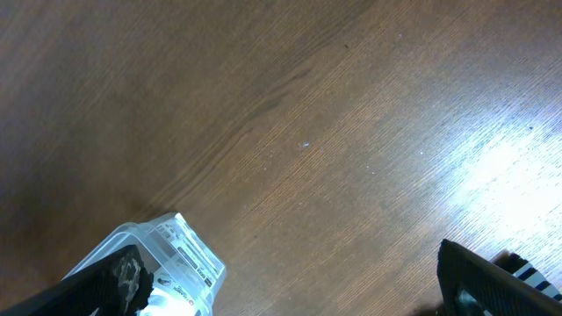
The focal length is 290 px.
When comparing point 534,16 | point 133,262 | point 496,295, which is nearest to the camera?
point 496,295

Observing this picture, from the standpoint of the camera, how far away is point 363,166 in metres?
0.341

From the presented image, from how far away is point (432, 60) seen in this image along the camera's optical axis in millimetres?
322

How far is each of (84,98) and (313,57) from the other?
30.9 cm

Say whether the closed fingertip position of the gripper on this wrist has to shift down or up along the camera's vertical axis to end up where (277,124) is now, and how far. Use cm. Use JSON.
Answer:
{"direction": "up", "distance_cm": 7.5}

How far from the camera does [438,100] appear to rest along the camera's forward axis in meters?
0.325

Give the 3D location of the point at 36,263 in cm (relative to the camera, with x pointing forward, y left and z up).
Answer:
(41.2, 35.4, -15.6)

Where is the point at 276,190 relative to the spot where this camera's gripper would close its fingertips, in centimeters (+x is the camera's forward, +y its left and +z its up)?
(26.3, 0.3, -0.7)

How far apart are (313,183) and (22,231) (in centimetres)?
42.8

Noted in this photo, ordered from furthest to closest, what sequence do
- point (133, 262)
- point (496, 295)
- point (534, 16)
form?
point (534, 16) → point (133, 262) → point (496, 295)

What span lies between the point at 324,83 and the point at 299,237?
7.55 inches

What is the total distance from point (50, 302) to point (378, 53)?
34.9cm

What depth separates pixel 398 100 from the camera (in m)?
0.330

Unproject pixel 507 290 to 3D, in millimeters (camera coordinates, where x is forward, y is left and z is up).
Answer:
(62, -50, -29)

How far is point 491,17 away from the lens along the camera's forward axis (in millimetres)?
311

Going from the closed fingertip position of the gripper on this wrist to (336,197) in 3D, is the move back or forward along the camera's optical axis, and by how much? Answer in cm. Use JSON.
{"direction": "forward", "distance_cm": 25.4}

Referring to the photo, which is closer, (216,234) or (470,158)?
(470,158)

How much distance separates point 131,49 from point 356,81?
29.0 centimetres

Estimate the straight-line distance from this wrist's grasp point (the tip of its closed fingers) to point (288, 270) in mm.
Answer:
292

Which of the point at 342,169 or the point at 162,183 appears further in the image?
the point at 162,183

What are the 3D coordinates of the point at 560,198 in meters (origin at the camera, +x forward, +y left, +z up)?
(0.317, -0.316, -0.047)

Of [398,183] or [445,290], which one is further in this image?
[398,183]

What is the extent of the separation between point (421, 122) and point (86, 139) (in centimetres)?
43.3

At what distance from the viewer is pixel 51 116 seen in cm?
39.0

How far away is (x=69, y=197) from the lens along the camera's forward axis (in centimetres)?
39.6

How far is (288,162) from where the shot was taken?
13.88 inches

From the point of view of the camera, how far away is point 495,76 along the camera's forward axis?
0.315 m
